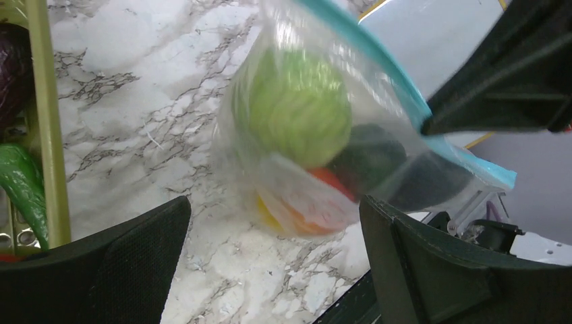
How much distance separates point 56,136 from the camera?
157 mm

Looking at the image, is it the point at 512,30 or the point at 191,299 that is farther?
the point at 191,299

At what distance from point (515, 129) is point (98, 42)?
0.399 meters

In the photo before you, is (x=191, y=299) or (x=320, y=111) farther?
(x=191, y=299)

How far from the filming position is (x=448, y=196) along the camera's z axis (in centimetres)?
21.1

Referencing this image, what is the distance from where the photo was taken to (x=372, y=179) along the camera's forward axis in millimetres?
198

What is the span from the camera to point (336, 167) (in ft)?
0.617

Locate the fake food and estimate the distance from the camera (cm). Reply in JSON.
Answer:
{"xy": [297, 109], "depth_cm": 16.5}

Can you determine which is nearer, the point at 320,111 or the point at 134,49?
the point at 320,111

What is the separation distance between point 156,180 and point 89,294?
274 millimetres

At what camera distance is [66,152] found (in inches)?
11.51

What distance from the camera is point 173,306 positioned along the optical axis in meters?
0.315

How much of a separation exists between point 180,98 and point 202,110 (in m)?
0.029

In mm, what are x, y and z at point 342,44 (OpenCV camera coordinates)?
(29, -65, 157)

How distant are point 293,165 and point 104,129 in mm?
243

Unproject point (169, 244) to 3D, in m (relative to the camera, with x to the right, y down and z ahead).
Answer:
(-0.051, 0.033, 0.124)

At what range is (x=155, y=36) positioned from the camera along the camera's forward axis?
1.168ft

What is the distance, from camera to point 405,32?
0.489 meters
